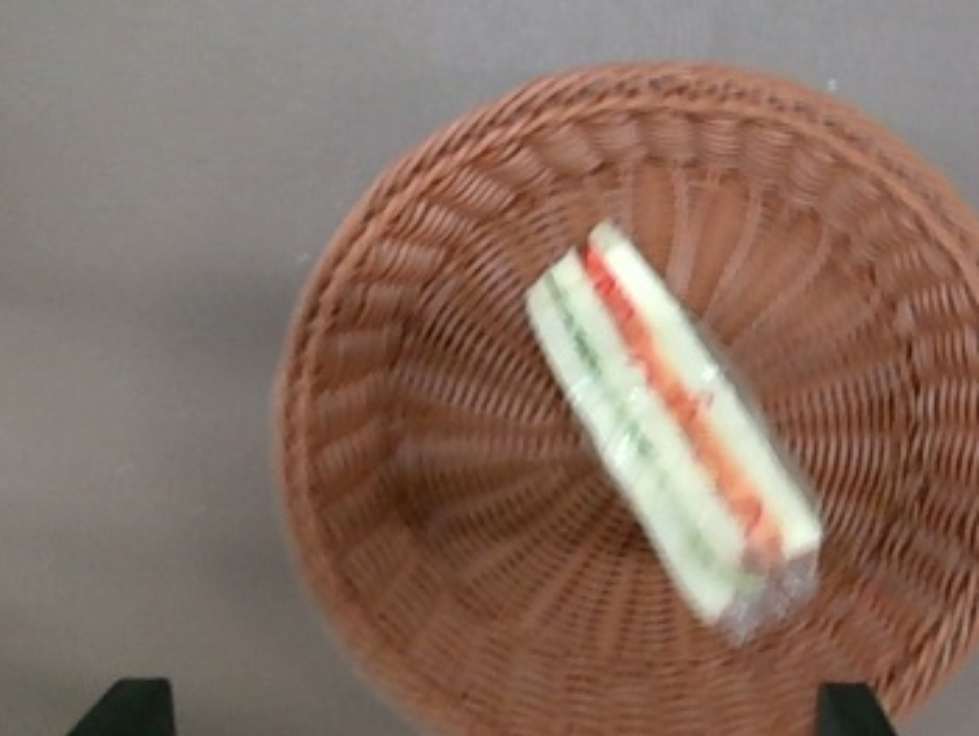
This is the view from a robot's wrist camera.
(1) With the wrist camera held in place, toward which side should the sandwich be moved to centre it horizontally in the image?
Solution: left
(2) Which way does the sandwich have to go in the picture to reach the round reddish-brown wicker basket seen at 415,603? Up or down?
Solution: down
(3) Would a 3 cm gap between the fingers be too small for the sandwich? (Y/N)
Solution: Y
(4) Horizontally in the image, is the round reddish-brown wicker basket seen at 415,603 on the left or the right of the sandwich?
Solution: left
